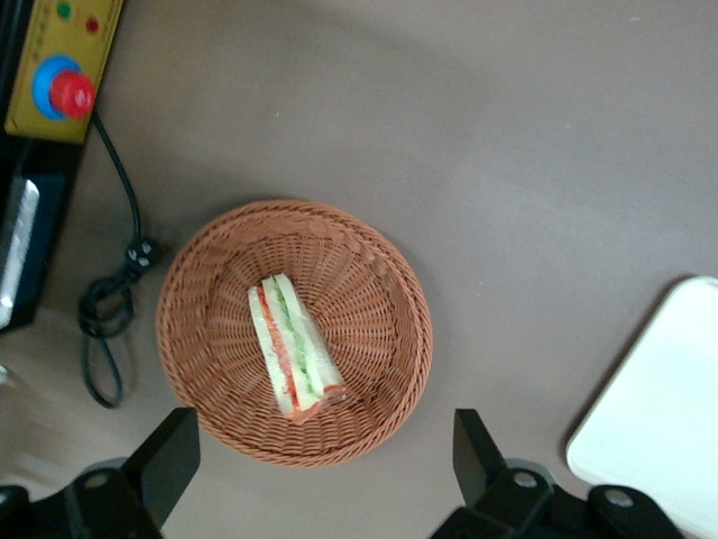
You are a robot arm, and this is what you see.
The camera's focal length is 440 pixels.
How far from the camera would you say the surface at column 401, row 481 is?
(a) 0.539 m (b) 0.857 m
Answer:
(a)
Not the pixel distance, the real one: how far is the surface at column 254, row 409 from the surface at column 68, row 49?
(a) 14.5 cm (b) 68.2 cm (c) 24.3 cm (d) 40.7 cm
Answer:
(d)
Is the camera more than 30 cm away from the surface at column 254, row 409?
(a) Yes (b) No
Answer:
(a)
